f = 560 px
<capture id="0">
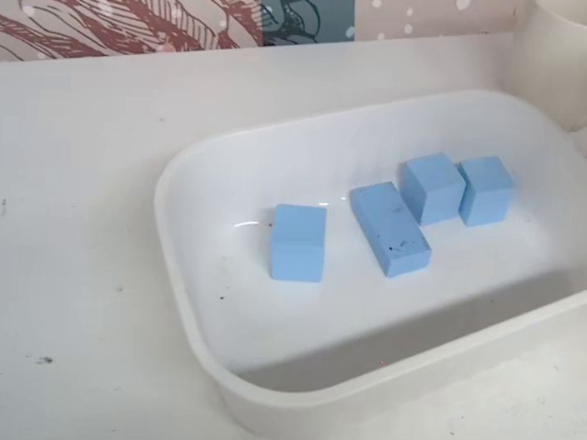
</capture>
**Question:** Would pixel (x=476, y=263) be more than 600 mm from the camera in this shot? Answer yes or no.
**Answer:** No

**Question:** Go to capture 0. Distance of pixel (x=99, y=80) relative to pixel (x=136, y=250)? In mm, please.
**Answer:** 167

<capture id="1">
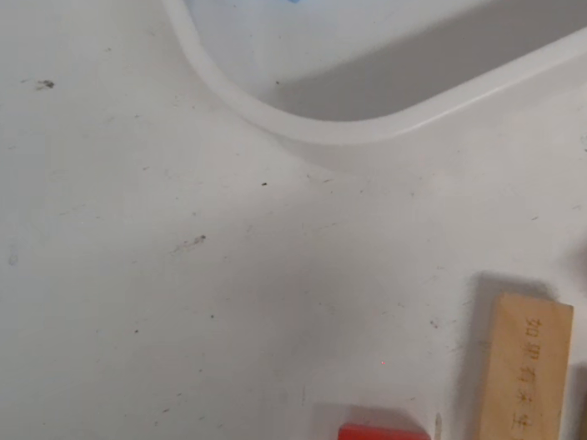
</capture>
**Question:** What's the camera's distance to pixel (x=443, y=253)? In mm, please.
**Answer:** 193

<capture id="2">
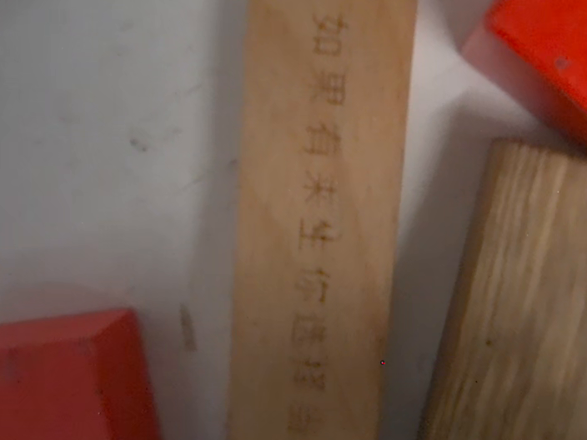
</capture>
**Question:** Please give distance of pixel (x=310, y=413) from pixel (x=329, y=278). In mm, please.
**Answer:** 21

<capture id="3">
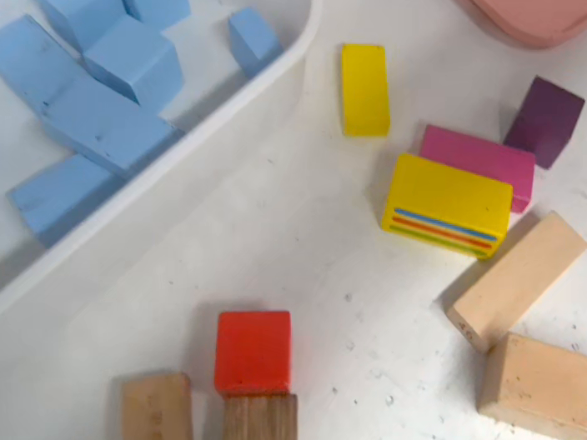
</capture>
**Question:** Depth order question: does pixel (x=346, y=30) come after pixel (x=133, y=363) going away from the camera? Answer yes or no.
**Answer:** Yes

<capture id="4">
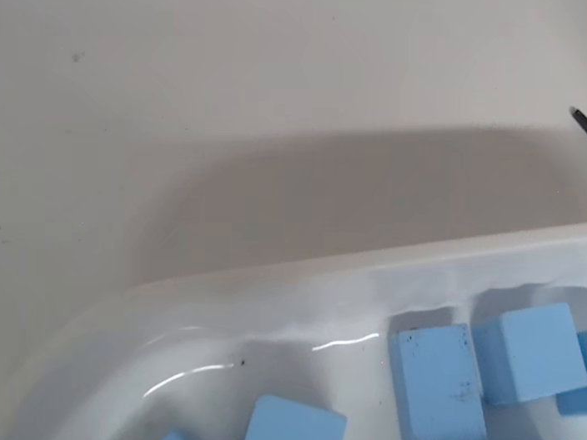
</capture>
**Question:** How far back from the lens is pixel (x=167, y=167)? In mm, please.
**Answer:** 236

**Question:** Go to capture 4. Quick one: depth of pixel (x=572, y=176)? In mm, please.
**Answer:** 249

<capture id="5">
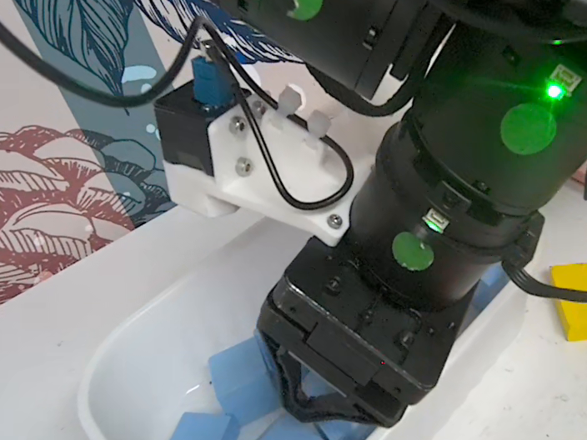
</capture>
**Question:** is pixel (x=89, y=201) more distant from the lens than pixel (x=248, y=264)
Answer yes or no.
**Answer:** Yes

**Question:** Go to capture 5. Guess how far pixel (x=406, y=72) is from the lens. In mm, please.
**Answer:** 156

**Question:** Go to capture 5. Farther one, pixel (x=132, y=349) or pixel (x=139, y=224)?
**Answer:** pixel (x=139, y=224)

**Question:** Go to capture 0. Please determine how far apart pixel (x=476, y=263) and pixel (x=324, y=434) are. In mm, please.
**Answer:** 146

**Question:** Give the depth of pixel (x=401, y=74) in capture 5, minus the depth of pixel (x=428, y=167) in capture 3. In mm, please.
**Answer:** -108

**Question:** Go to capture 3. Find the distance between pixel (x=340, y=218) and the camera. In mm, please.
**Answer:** 285

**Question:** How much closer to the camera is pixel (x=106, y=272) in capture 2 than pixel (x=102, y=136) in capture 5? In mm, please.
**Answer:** 410

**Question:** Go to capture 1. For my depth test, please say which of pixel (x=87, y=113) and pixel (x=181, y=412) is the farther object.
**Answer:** pixel (x=87, y=113)

